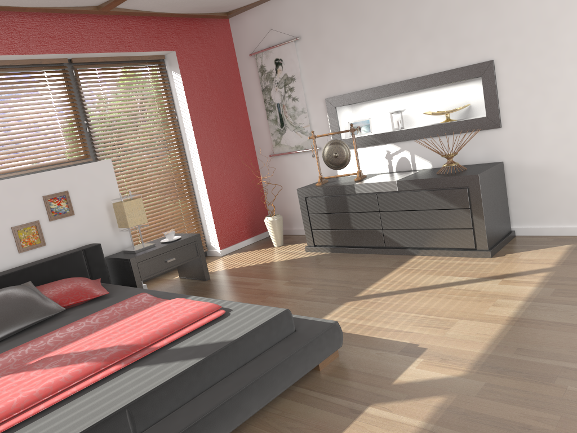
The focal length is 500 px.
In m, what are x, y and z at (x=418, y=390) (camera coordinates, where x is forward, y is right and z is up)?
(2.11, 0.55, -0.73)

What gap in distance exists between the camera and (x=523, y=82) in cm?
365

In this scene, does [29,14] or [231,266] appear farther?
[231,266]

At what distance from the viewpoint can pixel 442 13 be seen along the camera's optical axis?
3.91 meters

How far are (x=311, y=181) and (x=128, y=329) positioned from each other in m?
3.08

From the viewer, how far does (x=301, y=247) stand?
4927 mm

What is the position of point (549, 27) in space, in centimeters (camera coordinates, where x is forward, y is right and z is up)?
(346, 181, 131)

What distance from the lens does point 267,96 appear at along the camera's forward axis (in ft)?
17.3

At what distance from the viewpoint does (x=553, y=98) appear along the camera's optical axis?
356 cm

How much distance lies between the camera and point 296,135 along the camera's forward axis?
5.17 m

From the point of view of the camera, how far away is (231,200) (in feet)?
17.6

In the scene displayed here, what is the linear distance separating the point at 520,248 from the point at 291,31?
2924 mm

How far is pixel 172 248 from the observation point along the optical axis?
4.16m

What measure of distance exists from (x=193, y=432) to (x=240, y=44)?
14.5ft

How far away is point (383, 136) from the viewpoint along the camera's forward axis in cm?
451

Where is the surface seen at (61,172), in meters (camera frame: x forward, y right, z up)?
(3.94, -1.79, 0.35)

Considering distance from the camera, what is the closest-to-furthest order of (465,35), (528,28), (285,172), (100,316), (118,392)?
(118,392) → (100,316) → (528,28) → (465,35) → (285,172)

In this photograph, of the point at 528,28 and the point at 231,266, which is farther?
the point at 231,266

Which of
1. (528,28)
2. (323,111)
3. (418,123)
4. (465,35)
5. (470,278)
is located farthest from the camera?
(323,111)

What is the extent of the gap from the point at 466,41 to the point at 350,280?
2042 mm

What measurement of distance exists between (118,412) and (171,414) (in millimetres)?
222

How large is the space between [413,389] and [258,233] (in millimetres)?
3680

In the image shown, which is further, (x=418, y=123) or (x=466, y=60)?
(x=418, y=123)
